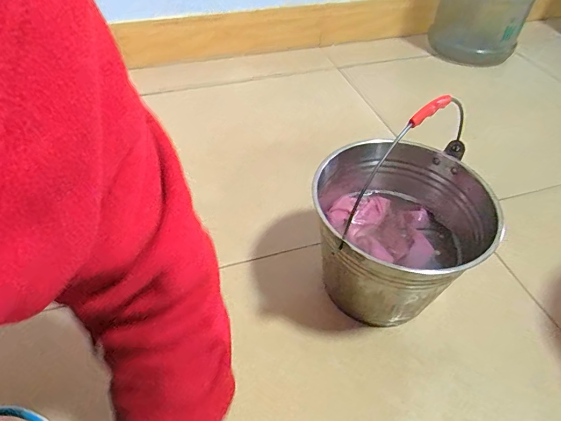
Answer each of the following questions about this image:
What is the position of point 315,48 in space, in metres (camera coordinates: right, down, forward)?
(0.107, -0.496, 1.212)

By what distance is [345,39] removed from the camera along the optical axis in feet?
3.926

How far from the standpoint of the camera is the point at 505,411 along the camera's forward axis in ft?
1.784

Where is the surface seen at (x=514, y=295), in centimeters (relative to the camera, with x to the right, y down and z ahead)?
(39.1, 14.1, 66.3)

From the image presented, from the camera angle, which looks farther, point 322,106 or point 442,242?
point 322,106

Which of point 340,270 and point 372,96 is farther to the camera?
point 372,96

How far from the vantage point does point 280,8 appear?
122.2 cm

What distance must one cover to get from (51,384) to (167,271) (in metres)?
0.395

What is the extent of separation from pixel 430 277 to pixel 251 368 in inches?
10.91

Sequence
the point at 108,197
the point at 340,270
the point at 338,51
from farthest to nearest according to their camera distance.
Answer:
the point at 338,51 > the point at 340,270 > the point at 108,197

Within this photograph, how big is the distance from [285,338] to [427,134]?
1.214ft

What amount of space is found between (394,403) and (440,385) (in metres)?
0.076

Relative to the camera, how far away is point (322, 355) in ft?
1.900

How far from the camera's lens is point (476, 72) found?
3.782ft

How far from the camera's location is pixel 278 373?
559 mm

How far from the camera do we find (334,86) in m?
1.144

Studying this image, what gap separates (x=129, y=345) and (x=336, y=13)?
1091 millimetres

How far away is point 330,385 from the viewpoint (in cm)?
55.4

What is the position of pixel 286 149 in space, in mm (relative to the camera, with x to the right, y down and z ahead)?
(14, -150, 969)

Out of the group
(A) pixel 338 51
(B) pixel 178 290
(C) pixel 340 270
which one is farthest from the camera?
(A) pixel 338 51

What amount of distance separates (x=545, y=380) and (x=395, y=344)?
0.215 meters

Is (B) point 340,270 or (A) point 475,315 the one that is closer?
(B) point 340,270

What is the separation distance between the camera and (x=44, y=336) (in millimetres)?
567
